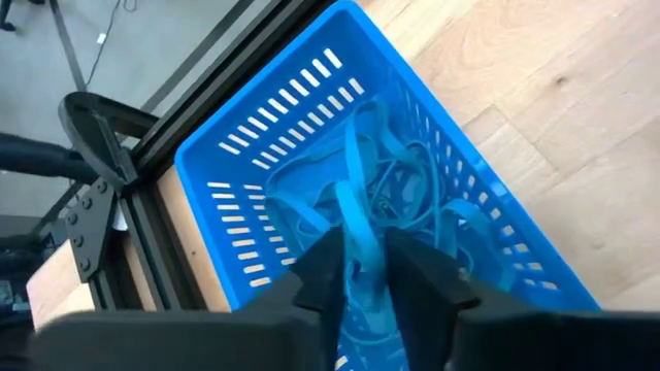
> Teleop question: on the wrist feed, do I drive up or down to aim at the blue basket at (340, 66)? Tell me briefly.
Move up in the image.
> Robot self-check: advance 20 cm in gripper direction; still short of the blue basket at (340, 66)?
no
